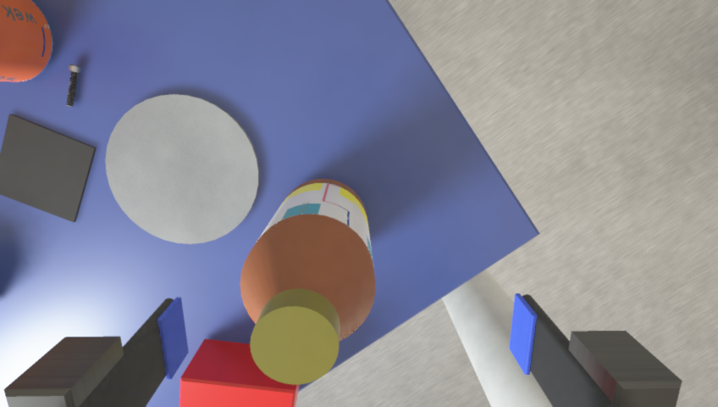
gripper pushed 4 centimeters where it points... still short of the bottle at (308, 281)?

Nope.

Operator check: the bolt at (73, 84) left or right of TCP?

Left.

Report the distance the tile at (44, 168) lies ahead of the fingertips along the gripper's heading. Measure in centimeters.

Approx. 14.2 centimeters.

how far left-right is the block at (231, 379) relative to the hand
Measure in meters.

0.077 meters left.

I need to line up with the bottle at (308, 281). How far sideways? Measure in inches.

0.6 inches left.

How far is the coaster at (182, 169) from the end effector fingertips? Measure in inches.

Approx. 7.1 inches.

